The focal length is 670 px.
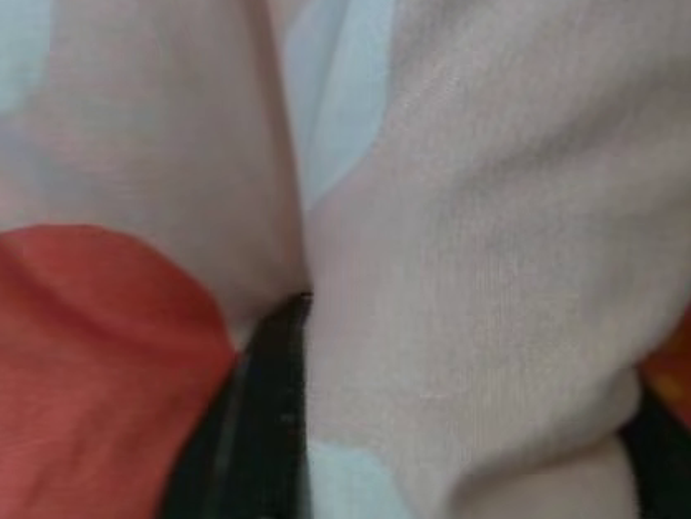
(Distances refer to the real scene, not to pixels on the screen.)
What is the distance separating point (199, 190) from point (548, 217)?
1.97 inches

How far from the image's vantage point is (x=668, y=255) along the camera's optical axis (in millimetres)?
66

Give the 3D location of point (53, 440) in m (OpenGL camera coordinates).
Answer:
(-0.036, -0.023, -0.086)

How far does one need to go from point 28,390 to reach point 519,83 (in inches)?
2.80

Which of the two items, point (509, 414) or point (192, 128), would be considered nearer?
point (509, 414)

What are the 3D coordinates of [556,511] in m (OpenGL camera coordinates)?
(0.019, -0.023, -0.061)

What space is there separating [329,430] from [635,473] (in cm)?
3.1

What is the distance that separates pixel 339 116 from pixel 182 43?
2.7 centimetres

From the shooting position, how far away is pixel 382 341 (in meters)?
0.067

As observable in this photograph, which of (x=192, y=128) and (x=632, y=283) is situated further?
(x=192, y=128)

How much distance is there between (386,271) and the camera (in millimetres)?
68

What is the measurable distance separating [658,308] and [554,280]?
0.011 m

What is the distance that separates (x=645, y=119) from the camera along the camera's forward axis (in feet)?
0.211

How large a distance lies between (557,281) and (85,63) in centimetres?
6.4

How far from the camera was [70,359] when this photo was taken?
3.51 inches

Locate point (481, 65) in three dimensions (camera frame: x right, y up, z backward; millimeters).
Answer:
(13, 19, -63)

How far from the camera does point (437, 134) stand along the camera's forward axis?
65mm

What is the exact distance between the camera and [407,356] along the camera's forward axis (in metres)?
0.065

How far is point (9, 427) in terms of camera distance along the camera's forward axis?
0.283ft

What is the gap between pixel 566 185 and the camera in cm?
6.3

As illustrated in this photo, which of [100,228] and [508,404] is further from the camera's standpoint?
[100,228]
